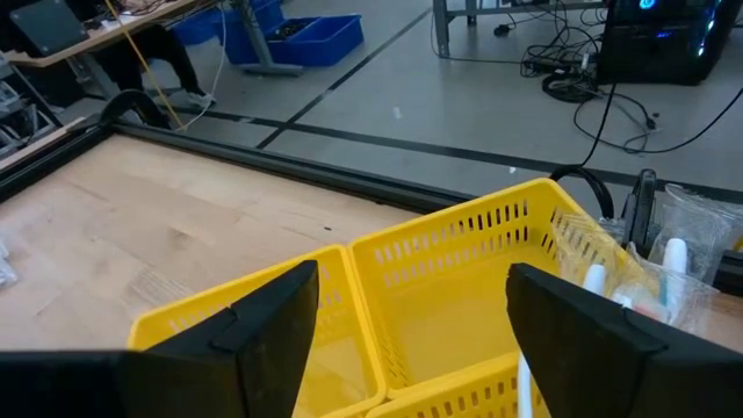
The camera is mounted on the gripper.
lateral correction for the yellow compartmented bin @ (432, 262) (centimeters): right 3.4
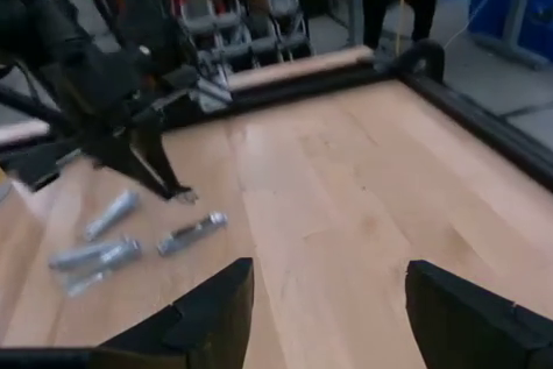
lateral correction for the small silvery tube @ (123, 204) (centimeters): left 21.2
